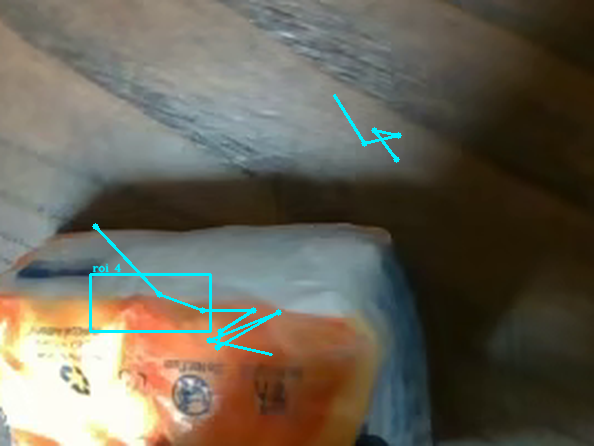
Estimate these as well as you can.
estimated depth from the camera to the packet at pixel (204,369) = 80 millimetres
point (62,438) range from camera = 91 millimetres
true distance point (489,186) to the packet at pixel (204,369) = 40 millimetres
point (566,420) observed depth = 95 millimetres
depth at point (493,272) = 92 millimetres
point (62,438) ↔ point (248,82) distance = 52 millimetres
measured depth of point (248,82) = 92 millimetres
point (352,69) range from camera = 88 millimetres
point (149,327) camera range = 82 millimetres
